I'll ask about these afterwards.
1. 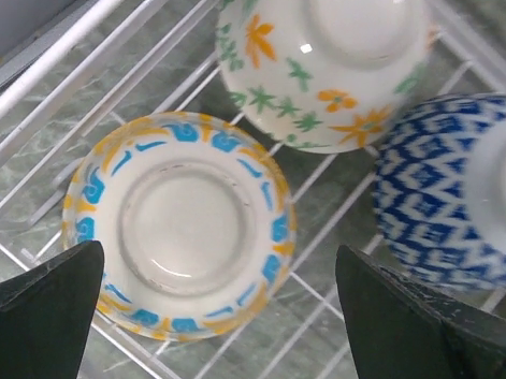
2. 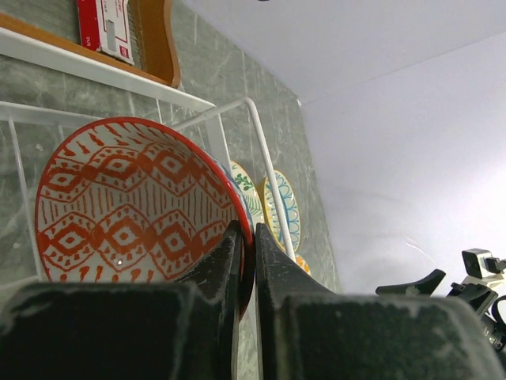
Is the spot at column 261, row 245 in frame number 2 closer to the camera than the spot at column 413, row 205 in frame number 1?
Yes
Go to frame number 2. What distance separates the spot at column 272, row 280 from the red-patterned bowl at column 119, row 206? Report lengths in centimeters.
12.2
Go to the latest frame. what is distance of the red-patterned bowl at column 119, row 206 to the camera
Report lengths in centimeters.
17.3
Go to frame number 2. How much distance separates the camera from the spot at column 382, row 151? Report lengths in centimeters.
83.5
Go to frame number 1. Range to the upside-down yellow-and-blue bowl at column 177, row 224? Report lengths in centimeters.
17.5
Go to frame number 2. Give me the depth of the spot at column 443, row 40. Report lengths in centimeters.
71.3
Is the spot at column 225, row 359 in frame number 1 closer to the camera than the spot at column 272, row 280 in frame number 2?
No
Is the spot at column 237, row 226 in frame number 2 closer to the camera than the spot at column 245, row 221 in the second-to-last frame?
Yes
